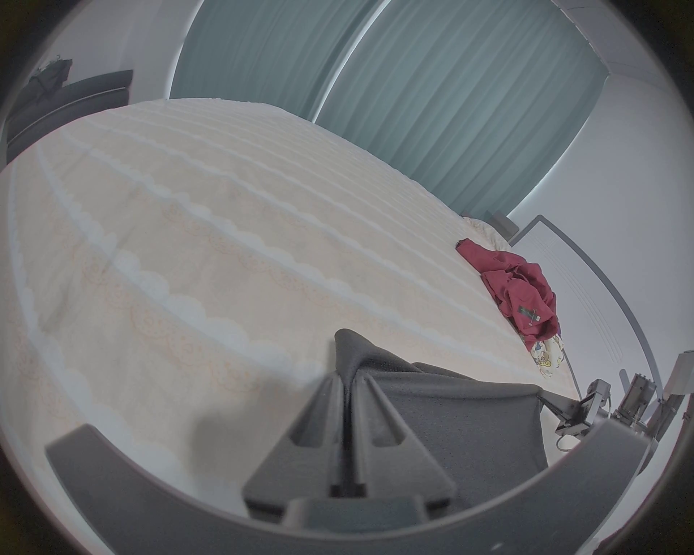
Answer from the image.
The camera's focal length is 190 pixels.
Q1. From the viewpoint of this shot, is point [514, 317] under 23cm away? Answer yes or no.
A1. no

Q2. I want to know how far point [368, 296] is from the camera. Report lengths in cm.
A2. 16.8cm

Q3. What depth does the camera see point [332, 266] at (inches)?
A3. 6.7in

